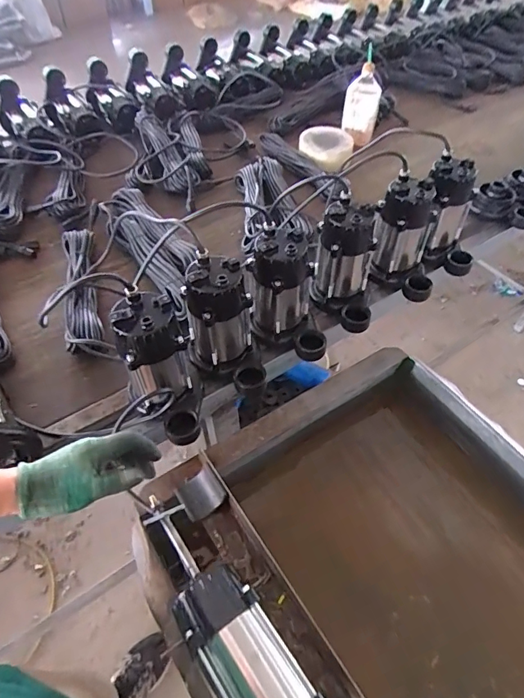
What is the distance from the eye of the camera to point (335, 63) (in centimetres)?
152.6

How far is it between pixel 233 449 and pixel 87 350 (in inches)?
12.02

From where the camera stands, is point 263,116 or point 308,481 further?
point 263,116

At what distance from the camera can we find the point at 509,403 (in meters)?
1.615

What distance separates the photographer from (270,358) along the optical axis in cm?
81.6

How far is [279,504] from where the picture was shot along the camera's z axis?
77.5 centimetres

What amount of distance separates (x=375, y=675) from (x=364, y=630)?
0.201 ft

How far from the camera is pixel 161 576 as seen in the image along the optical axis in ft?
1.980

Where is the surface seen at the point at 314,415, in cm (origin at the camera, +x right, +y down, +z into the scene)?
(8.8, 11.2, 75.5)

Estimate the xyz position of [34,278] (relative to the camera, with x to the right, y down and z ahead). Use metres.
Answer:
(-0.536, -0.166, 1.047)

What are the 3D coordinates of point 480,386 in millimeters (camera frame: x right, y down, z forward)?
(799, 139, 1625)

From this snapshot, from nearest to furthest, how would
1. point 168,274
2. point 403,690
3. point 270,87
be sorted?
point 403,690 < point 168,274 < point 270,87

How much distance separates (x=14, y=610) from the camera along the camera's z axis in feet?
4.036

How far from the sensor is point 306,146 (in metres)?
1.151

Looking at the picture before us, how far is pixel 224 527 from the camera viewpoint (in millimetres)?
630

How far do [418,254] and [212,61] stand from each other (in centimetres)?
103.8

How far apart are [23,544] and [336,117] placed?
162.7 centimetres

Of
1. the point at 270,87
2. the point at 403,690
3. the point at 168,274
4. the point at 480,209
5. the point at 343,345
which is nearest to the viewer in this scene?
the point at 403,690

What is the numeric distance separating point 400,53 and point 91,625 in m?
2.024

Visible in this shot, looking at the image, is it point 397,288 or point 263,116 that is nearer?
point 397,288

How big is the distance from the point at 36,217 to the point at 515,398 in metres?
1.657

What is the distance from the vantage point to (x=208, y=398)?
0.767 meters
